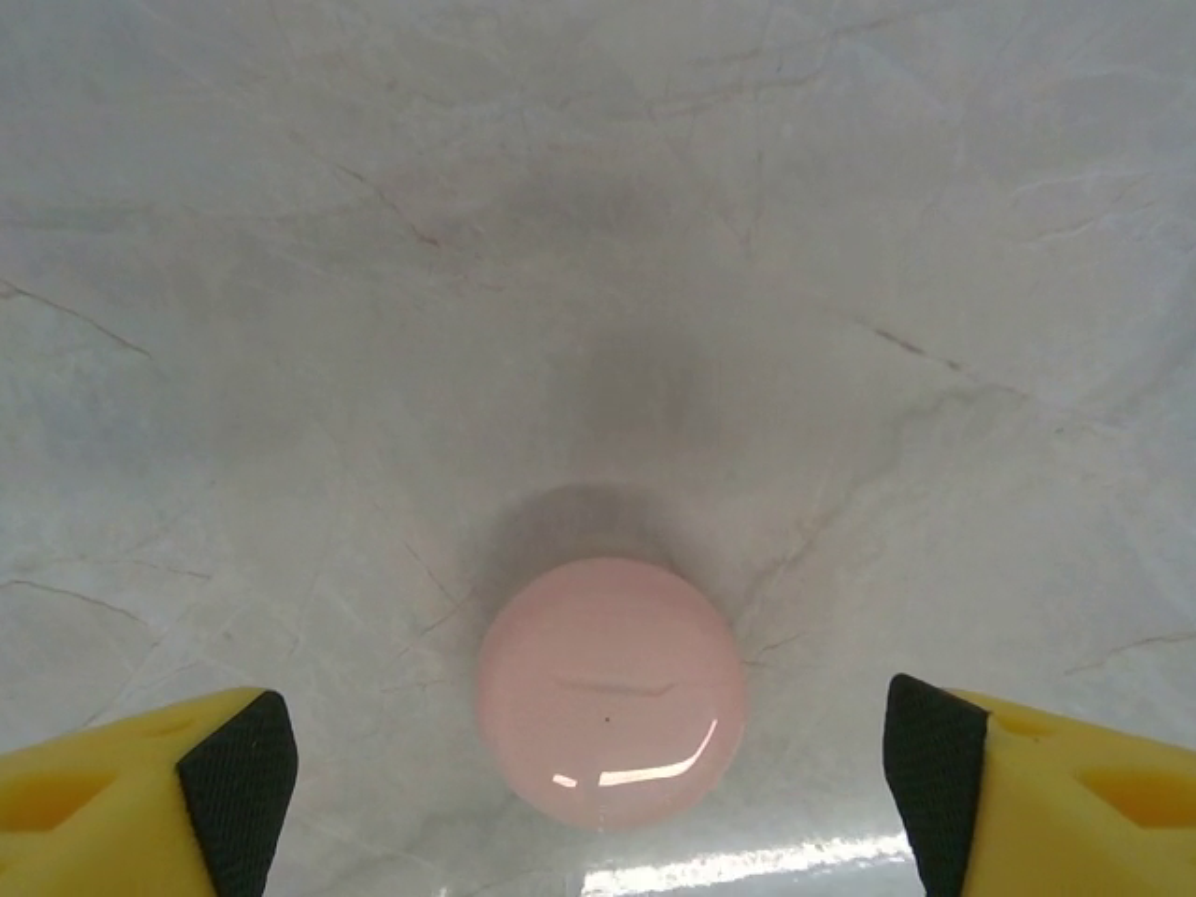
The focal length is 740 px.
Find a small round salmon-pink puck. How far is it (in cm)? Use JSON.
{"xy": [612, 701], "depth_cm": 12.7}
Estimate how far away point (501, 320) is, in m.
0.142
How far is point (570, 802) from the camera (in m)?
0.131
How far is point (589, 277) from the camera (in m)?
0.141
